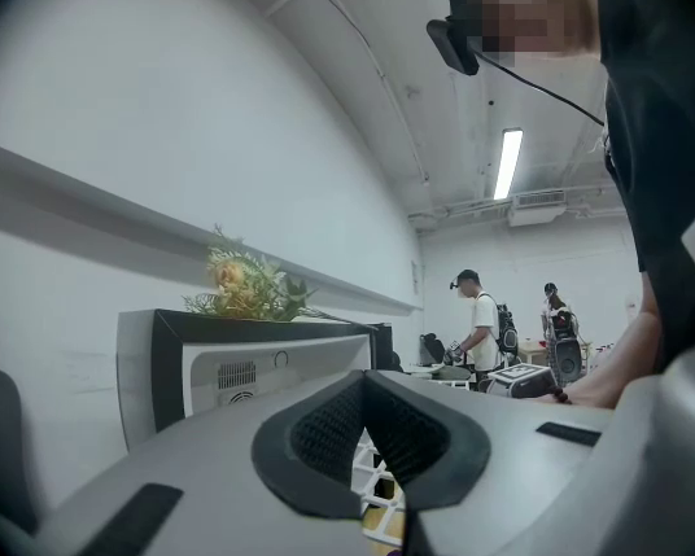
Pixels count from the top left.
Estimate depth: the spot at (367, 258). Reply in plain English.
Depth: 5.0 ft.
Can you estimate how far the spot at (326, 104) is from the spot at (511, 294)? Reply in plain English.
Best guess: 11.6 ft.
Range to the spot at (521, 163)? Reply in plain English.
The depth is 6.0 ft.
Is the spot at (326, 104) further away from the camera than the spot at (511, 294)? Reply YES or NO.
NO
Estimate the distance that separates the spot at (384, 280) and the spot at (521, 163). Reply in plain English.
Around 8.3 ft.
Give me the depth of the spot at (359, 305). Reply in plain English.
Roughly 5.1 ft from the viewpoint.
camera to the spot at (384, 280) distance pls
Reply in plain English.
The spot at (384, 280) sits about 5.9 ft away.
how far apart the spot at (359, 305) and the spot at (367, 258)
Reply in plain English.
I'd say 1.2 ft.
